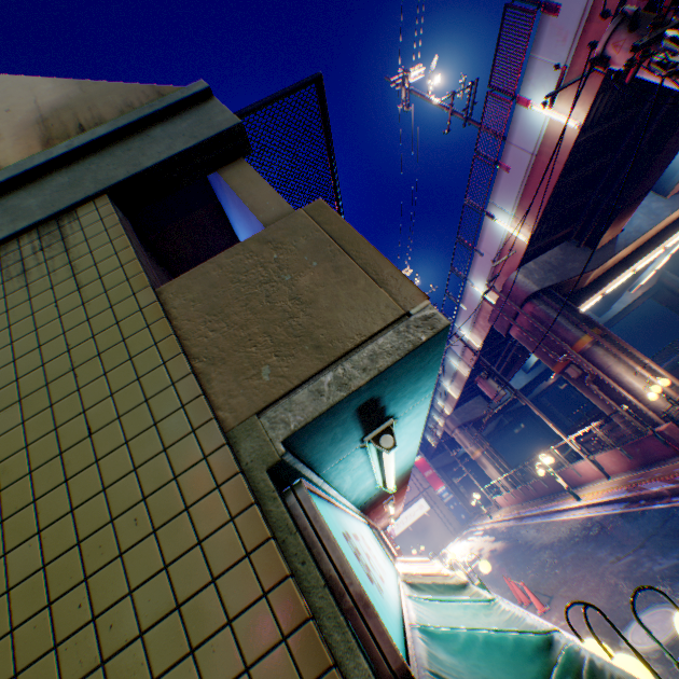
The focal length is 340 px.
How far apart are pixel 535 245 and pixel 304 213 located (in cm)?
1761

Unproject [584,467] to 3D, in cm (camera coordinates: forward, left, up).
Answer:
(1758, -1245, -647)

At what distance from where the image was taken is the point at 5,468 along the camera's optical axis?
1.55 m

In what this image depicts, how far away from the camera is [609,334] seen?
15.0m

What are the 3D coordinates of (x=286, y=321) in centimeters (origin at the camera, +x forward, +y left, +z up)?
(180, 28, 9)

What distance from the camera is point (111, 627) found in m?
1.20

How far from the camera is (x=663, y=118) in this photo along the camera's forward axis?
1198 cm

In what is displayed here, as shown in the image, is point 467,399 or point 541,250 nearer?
point 541,250

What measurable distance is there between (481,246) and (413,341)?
18.6 metres

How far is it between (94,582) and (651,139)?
18.6m

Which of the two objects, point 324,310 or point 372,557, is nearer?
point 324,310

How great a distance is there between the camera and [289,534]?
131 cm

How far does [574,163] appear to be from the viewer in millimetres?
13141

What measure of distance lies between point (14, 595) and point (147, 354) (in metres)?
1.03

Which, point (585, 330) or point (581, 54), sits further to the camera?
point (585, 330)

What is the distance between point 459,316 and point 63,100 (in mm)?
23334

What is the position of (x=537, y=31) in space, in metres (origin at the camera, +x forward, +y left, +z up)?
(10.63, -6.11, 9.51)

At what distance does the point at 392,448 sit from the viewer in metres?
2.24

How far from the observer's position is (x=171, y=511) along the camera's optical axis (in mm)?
1361

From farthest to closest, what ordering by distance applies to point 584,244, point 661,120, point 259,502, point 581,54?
1. point 584,244
2. point 661,120
3. point 581,54
4. point 259,502

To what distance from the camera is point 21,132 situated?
3.24 m

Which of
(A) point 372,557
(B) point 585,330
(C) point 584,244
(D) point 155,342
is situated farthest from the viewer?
(C) point 584,244

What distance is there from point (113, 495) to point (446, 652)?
191cm
